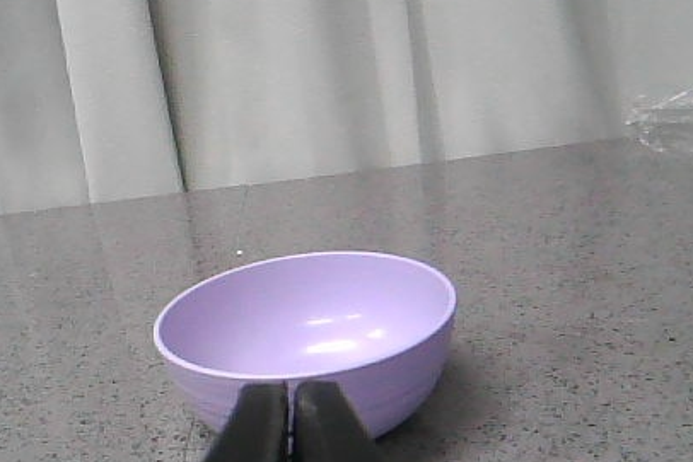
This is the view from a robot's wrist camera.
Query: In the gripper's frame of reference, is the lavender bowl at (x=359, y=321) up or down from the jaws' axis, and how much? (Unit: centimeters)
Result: It's 12 centimeters down.
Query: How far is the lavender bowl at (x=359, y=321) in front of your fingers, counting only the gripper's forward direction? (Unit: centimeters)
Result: 27 centimeters more.
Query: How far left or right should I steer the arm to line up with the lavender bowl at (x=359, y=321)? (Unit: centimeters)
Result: 4 centimeters to the right, more or less.
